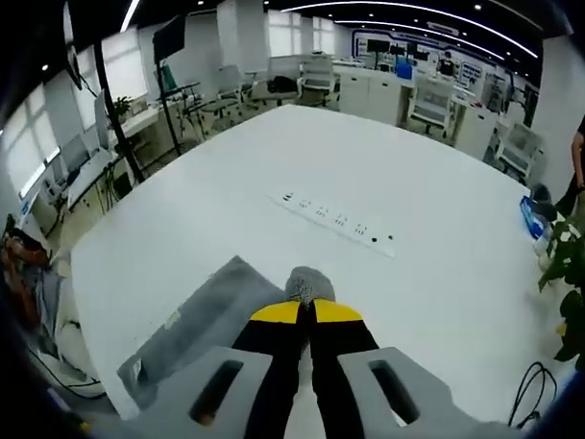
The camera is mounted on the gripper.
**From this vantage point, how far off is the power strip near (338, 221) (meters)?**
Approximately 0.38 meters.

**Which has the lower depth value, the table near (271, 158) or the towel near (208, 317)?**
That's the towel.

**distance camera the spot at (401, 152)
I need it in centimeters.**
About 55 centimeters from the camera.

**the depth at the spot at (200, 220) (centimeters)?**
Roughly 41 centimeters from the viewpoint.

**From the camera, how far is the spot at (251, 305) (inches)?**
Estimated at 11 inches.

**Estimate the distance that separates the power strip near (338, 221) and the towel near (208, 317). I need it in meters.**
Estimated: 0.29 meters.

